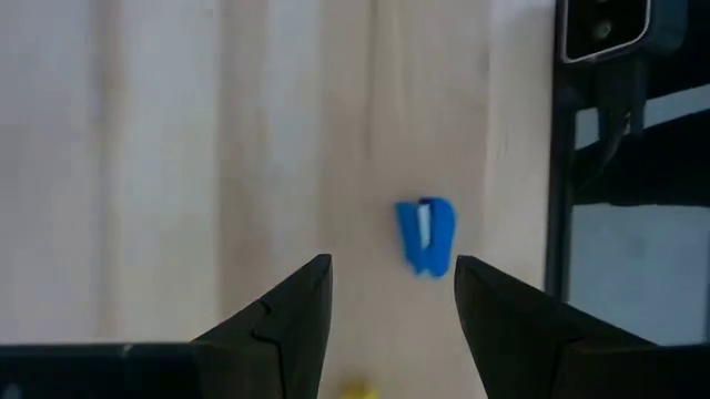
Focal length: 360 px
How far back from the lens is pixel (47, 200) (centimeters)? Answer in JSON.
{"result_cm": 14.3}

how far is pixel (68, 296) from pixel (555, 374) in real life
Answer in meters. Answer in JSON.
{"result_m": 0.175}

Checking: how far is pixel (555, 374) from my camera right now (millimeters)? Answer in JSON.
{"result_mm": 61}

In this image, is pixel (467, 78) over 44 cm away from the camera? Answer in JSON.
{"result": false}

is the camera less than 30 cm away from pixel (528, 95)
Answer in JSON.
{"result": true}

